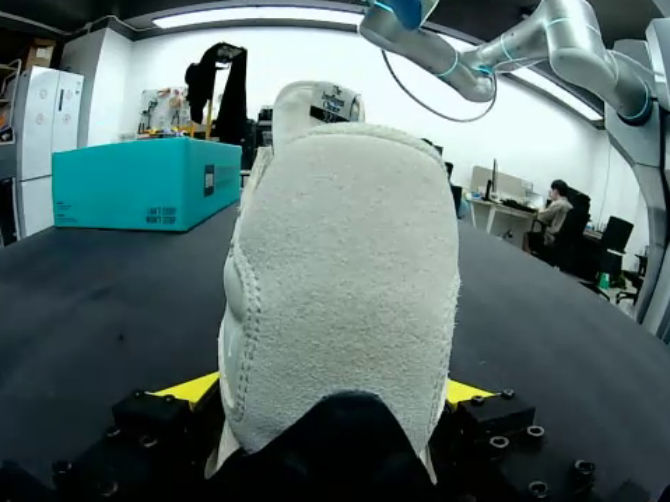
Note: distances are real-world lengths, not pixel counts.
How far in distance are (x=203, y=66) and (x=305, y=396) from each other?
8.512ft

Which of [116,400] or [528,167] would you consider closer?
[116,400]

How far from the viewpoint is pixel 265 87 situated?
9.174 ft

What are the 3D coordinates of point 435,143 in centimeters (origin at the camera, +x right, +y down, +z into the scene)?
(115.4, -124.0, 309.6)

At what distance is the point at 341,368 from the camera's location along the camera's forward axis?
6.6 cm

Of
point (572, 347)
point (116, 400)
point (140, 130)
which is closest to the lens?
point (116, 400)

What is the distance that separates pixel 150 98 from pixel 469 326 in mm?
3835

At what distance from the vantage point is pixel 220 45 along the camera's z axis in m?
1.799

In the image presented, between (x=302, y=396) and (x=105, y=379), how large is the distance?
0.431 feet

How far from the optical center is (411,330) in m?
0.068

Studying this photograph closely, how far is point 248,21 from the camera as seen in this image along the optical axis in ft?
8.074

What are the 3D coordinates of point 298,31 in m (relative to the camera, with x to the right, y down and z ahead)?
(-0.382, -2.480, 2.636)

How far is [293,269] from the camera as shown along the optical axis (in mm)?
69

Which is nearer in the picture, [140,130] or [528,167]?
[140,130]

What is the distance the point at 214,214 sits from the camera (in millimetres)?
532

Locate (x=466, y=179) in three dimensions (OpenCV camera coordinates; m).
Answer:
(1.575, -0.866, 3.232)

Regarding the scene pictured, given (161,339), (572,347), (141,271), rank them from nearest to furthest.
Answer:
(161,339) → (572,347) → (141,271)

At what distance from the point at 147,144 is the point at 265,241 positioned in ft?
1.311

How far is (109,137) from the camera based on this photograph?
252.9cm

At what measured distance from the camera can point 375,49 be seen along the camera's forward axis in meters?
2.766

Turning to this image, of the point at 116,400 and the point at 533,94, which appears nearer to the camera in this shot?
the point at 116,400

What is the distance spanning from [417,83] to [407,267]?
354.7 centimetres

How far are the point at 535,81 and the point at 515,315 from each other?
4106mm
